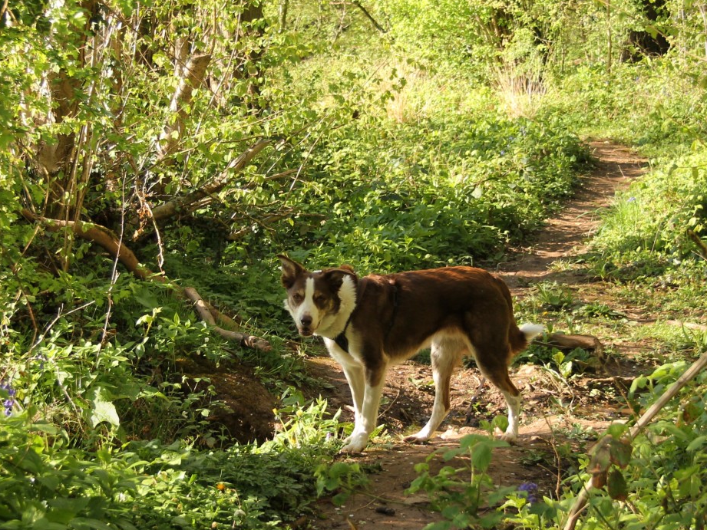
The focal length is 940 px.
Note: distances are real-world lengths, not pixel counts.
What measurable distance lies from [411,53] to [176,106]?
1240 centimetres

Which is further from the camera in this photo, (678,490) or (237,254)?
(237,254)

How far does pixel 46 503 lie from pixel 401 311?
330 cm

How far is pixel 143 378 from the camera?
645 cm

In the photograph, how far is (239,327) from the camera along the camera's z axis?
8.14 meters

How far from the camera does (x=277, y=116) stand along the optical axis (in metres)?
8.59

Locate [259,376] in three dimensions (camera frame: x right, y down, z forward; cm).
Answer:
(-73, 87, 727)

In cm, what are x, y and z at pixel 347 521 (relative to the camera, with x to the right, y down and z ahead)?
(-4, 144, 529)

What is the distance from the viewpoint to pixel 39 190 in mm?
5490

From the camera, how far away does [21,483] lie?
3.66 m

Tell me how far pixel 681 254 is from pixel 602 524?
7.52 meters

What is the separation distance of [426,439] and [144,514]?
270cm

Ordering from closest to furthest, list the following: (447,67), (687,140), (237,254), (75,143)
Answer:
(75,143)
(237,254)
(687,140)
(447,67)

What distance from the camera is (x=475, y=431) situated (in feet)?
22.4

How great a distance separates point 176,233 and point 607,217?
5778mm

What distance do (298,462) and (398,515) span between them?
2.38 ft

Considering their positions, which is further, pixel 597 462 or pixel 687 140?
pixel 687 140

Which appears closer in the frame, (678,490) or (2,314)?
(678,490)

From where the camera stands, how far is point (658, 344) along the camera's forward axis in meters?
8.22

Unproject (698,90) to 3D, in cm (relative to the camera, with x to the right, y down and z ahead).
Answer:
(640, -325, 1752)

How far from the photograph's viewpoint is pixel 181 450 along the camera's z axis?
17.1 ft

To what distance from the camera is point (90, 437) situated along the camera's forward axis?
5388 mm

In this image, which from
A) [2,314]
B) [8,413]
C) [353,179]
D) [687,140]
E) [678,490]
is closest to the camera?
[678,490]
